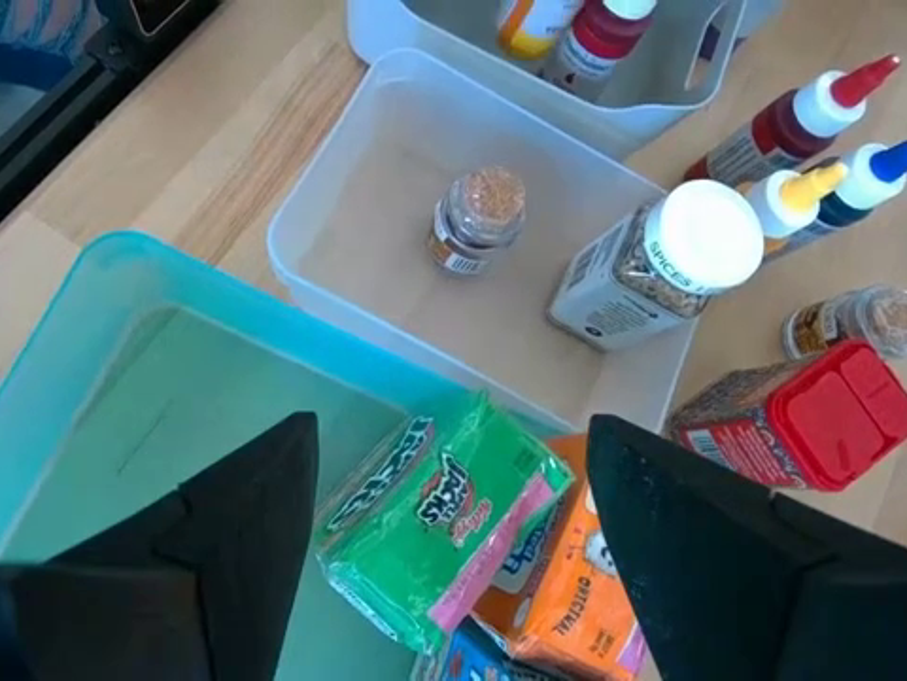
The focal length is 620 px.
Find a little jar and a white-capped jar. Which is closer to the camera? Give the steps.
Little jar: at (482, 207), depth ≈ 27.6 cm
White-capped jar: at (679, 252), depth ≈ 23.3 cm
Compare the depths: 23.3 < 27.6
Closer to the camera: white-capped jar
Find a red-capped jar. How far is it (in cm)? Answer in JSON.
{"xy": [599, 36], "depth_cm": 28.7}
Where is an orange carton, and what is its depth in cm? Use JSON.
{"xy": [552, 606], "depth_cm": 17.7}
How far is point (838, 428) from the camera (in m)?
0.258
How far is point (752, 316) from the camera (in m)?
0.360
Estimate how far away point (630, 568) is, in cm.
9.0
